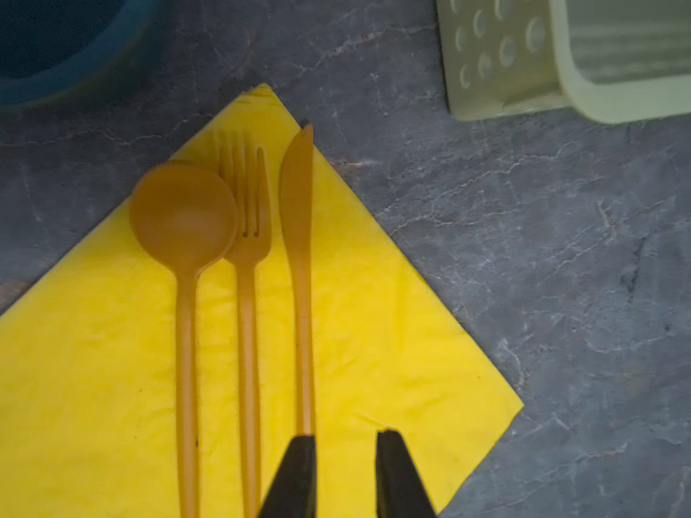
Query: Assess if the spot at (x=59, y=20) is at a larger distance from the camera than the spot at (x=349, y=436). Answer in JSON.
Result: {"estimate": false}
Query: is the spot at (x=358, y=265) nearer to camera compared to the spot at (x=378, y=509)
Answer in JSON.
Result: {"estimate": false}
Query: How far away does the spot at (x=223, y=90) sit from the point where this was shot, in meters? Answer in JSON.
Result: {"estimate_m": 0.171}
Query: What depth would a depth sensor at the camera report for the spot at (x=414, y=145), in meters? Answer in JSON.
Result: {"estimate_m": 0.193}
